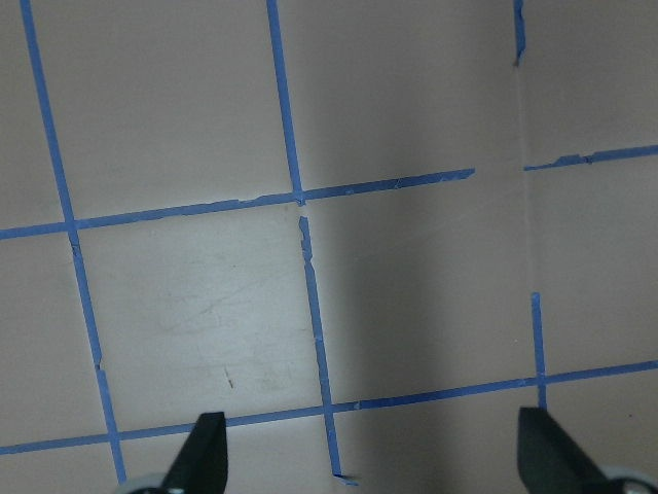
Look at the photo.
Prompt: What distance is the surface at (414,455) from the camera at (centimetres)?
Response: 54.8 cm.

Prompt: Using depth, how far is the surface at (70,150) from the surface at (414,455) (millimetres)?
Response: 501 mm.

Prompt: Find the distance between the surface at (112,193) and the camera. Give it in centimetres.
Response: 49.8 cm.

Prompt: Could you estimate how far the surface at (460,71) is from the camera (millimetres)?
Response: 490 mm.

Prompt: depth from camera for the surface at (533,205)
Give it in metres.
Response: 0.511 m.

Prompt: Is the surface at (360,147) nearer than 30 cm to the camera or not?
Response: No.

